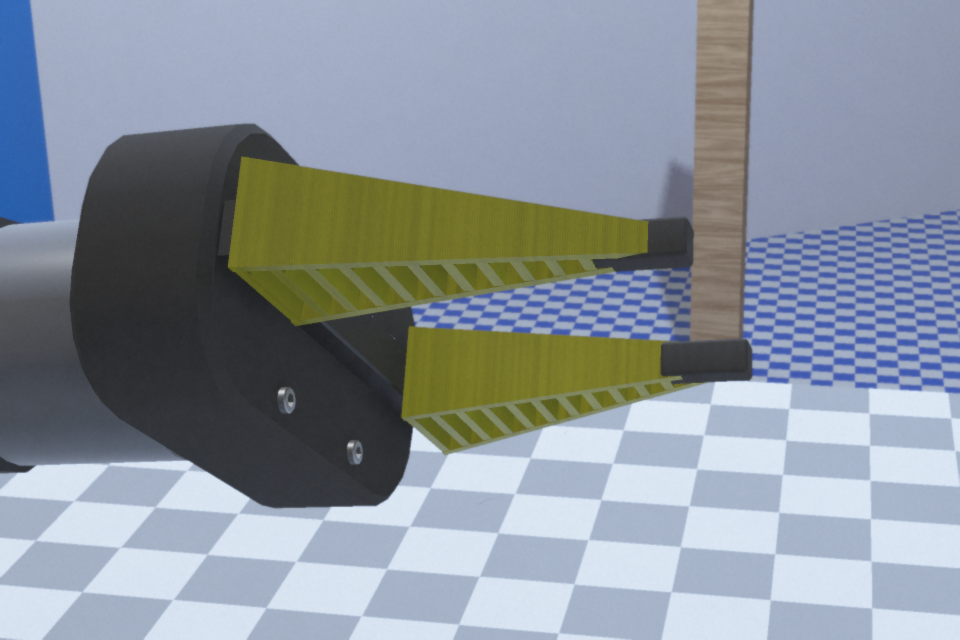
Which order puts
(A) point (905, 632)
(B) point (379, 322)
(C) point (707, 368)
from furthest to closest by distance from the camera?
(A) point (905, 632), (B) point (379, 322), (C) point (707, 368)

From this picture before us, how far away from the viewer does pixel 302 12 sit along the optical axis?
305.3cm

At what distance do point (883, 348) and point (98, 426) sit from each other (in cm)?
271.0

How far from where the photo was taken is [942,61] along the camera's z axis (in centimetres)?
357.0

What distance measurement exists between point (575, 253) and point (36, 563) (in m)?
0.339

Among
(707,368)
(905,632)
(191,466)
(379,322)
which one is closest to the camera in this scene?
(707,368)

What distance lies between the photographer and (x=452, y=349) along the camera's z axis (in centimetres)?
36.1

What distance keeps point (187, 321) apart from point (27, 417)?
63 mm

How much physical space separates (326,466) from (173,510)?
0.922ft

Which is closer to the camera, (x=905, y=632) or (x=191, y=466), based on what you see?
(x=905, y=632)

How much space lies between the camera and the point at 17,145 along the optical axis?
200.7 cm

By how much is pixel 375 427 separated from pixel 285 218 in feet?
0.273

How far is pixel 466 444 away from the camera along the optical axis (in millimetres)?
378

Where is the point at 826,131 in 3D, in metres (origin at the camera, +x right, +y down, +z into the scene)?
(0.714, -0.389, 3.523)

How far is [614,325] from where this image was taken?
10.075 ft

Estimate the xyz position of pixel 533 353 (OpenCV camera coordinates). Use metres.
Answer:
(0.011, 0.007, 0.355)

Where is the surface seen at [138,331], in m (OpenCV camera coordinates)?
(-0.059, 0.002, 0.295)

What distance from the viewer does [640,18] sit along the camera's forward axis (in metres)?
3.293

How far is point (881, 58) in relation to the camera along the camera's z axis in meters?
3.515

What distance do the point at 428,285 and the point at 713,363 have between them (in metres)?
0.073

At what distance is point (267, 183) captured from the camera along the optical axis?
0.955ft

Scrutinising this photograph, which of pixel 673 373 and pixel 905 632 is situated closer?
pixel 673 373
